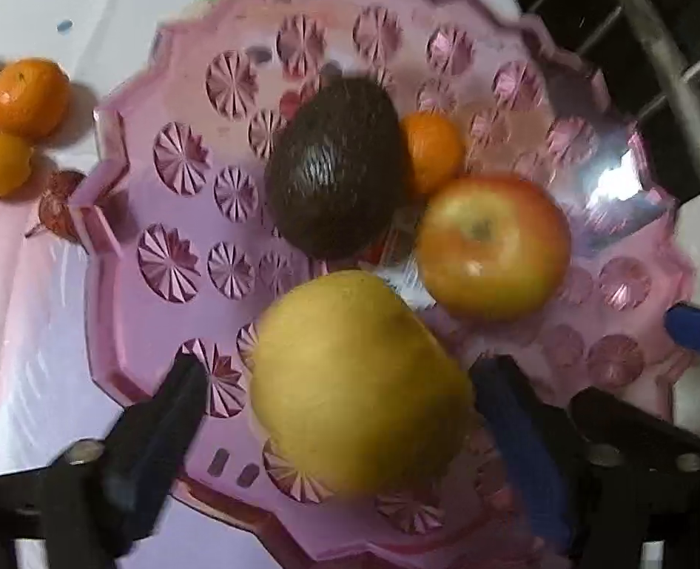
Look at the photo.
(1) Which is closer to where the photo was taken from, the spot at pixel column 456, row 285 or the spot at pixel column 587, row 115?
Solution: The spot at pixel column 456, row 285 is closer.
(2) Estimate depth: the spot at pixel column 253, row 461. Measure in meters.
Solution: Looks like 0.130 m.
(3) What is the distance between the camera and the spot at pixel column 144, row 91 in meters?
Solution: The spot at pixel column 144, row 91 sits about 0.141 m away.
